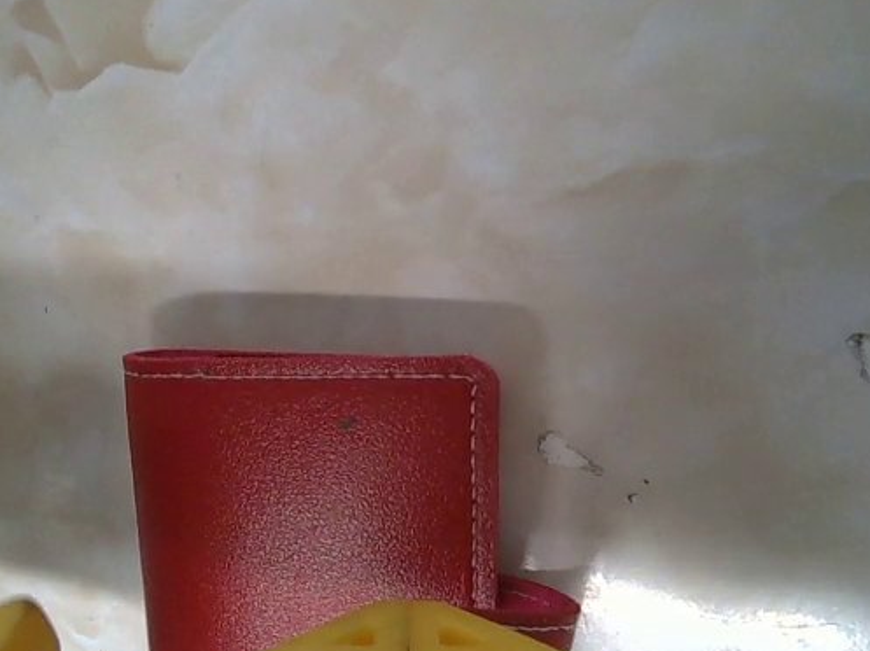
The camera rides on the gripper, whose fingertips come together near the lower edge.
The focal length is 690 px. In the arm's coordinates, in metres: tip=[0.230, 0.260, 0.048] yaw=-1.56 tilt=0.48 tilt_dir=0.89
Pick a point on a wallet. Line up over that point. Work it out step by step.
Wallet: at (310, 487)
Spot straight below the gripper: (464, 564)
Offset right in the picture ≈ -0.027 m
Offset up in the picture ≈ 0.011 m
Picture right, in the arm's axes = (cos(yaw), sin(yaw)) = (cos(-1.56), sin(-1.56)) = (0.011, -1.000)
Picture up, in the arm's axes = (-sin(yaw), cos(yaw)) = (1.000, 0.011)
Move = offset right × picture right + offset up × picture up = -0.027 × (0.011, -1.000) + 0.011 × (1.000, 0.011) = (0.011, 0.027) m
New position = tip + move = (0.230, 0.260) + (0.011, 0.027) = (0.241, 0.287) m
Length of the move = √(0.011² + 0.027²) = 0.029 m
Lined up before the move (within 0.02 m)? 0.029 ≥ 0.02, so no
